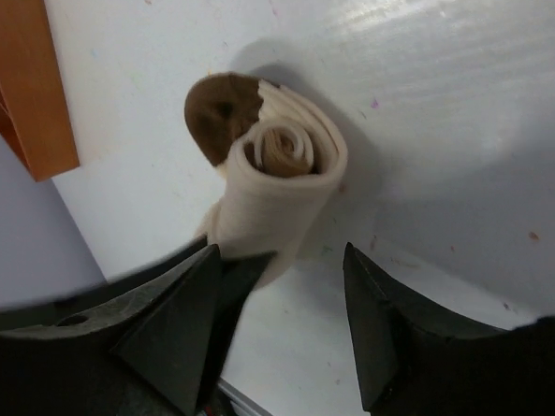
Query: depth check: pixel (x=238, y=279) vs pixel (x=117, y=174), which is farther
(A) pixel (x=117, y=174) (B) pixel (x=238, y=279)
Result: A
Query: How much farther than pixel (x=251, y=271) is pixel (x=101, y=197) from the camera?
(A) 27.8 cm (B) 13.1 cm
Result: A
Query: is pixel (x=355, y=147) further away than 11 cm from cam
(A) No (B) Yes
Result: B
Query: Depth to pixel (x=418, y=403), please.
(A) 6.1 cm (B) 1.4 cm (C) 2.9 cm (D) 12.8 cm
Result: A
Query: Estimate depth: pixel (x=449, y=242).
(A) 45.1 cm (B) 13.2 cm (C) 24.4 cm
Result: B
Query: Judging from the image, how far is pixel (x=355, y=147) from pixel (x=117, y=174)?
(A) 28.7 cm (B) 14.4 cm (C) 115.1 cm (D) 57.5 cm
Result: A
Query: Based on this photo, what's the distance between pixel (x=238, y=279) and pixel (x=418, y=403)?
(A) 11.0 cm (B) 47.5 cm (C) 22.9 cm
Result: A
